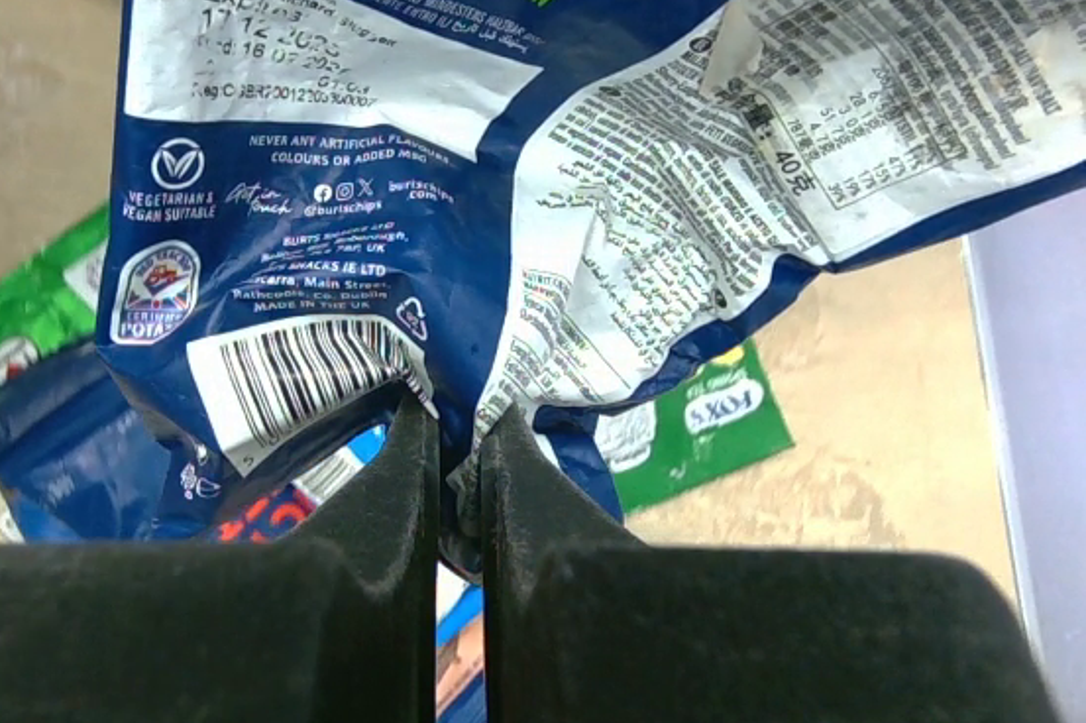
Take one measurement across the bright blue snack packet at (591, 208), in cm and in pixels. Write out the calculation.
Real span: about 13.6 cm
Edges: (112, 208), (1024, 208)
Span in the image = 1024 - 112 = 912 px
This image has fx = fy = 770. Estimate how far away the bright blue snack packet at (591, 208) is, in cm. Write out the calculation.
Depth = focal length * real span / span in the image = 770 * 13.6 / 912 = 11.5 cm
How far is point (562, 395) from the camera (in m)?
0.139
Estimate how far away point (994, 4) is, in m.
0.104
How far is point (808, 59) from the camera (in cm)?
11.7
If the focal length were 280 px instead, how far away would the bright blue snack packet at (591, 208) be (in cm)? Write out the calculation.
Depth = focal length * real span / span in the image = 280 * 13.6 / 912 = 4.2 cm
